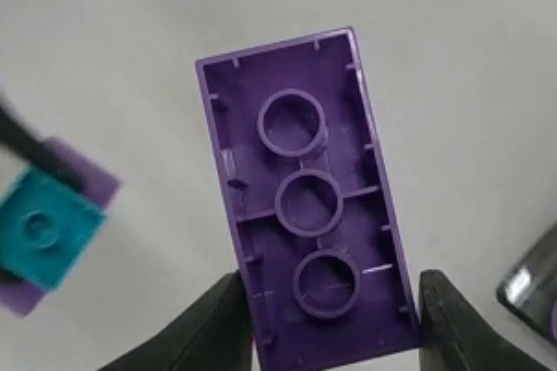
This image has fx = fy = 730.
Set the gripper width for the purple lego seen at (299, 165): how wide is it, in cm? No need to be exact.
~3 cm
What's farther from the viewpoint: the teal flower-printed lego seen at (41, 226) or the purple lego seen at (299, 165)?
The teal flower-printed lego
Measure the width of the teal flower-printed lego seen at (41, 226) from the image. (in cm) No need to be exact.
~3 cm
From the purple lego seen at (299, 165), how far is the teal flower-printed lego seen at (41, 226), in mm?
~145 mm
